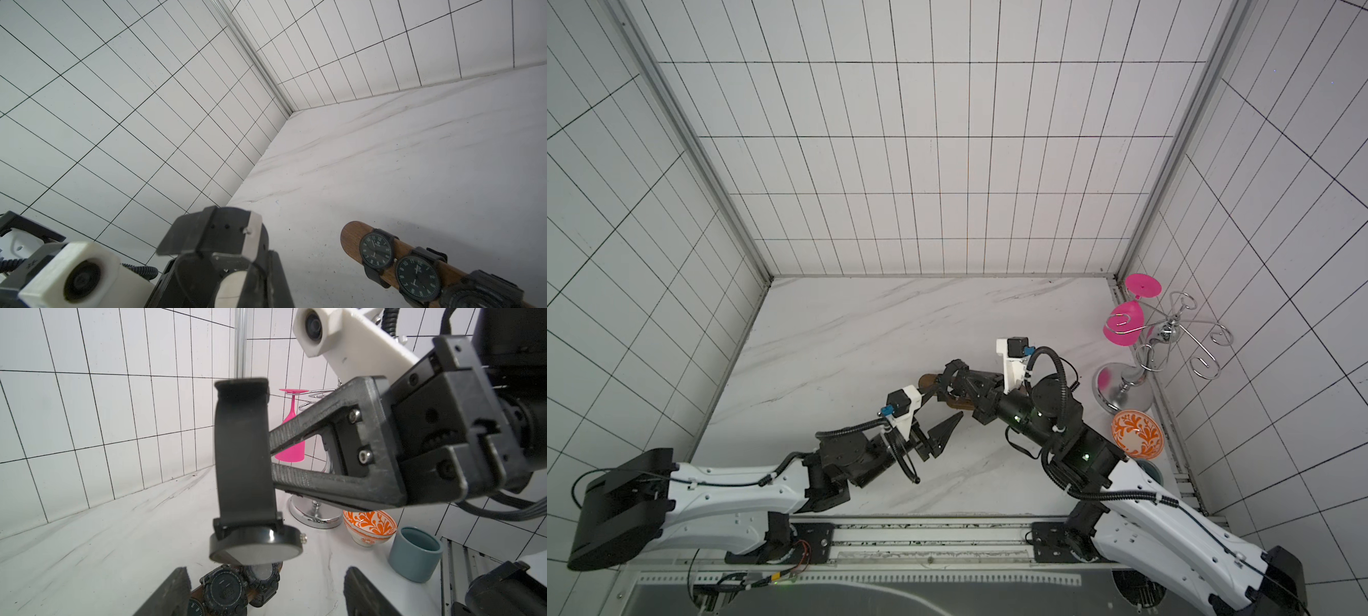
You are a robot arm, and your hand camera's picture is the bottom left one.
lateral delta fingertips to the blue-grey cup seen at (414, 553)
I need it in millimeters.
283 millimeters to the right.

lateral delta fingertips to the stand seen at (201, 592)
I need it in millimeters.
69 millimeters to the left.

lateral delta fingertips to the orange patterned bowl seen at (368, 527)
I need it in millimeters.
234 millimeters to the right.

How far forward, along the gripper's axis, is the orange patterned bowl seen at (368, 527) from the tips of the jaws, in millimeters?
275 millimeters.

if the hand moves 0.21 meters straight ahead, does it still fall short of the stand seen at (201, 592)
No.

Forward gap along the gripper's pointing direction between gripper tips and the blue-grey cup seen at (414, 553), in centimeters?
20.3 centimeters.

